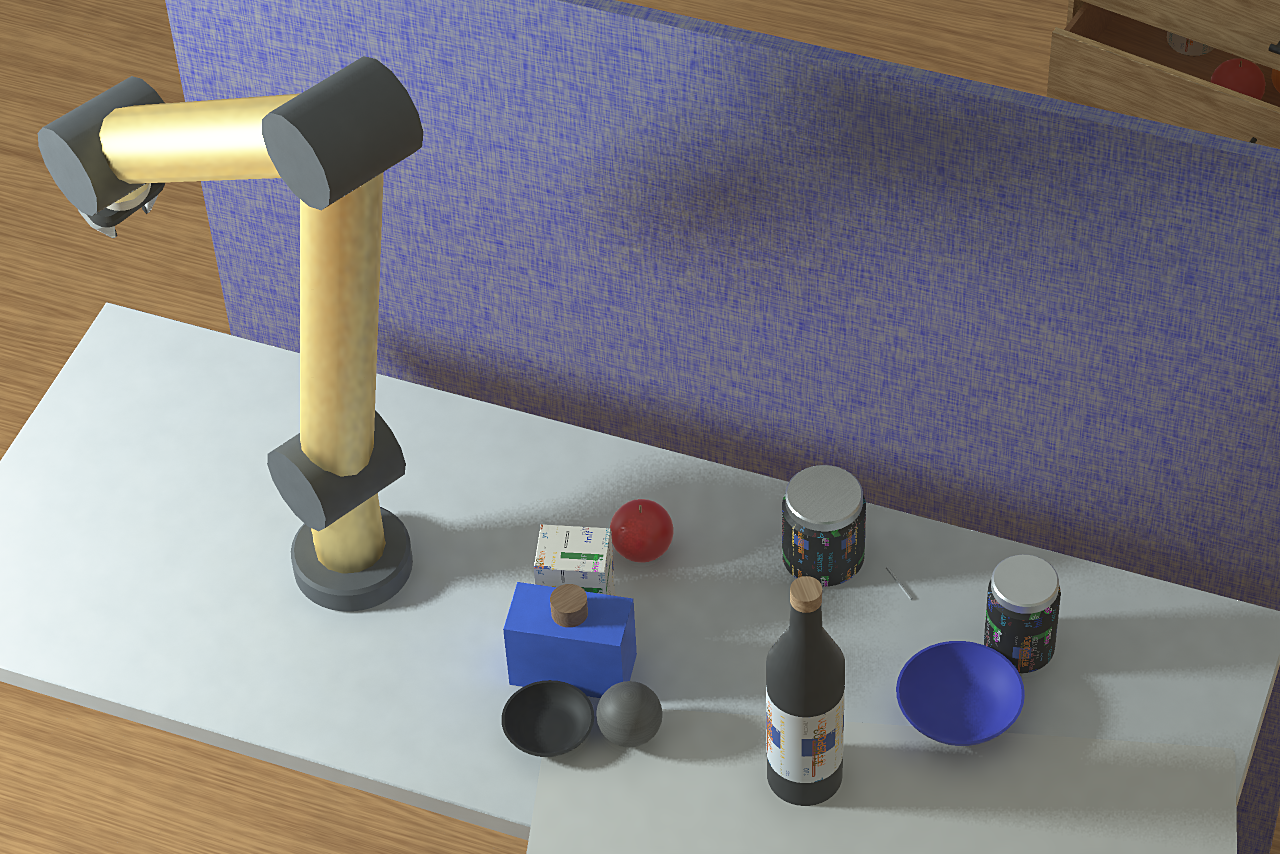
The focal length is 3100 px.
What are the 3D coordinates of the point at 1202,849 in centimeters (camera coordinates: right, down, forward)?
(55.2, 41.4, 303.9)

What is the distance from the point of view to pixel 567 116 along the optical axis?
345.7 cm

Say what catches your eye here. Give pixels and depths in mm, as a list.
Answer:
- cylinder (569, 605): 3116 mm
- jar (823, 525): 3195 mm

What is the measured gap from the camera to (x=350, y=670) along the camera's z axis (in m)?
3.222

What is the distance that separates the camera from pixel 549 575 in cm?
316.7

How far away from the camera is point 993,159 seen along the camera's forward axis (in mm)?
3268

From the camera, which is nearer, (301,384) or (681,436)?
(301,384)

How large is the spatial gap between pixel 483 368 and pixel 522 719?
30.58 inches

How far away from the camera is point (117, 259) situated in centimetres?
491.8

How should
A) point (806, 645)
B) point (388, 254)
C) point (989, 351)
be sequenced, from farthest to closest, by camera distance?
point (388, 254)
point (989, 351)
point (806, 645)

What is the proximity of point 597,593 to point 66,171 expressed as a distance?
67.9 cm

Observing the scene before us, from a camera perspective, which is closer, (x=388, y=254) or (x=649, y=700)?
(x=649, y=700)

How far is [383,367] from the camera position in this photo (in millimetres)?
3917

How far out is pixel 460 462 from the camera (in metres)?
3.405

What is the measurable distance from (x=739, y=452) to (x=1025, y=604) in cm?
74.2

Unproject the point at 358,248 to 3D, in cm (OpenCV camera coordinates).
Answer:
(-25.6, -16.2, 282.0)

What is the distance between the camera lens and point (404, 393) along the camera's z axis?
347.5cm

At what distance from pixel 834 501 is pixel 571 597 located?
0.300 m
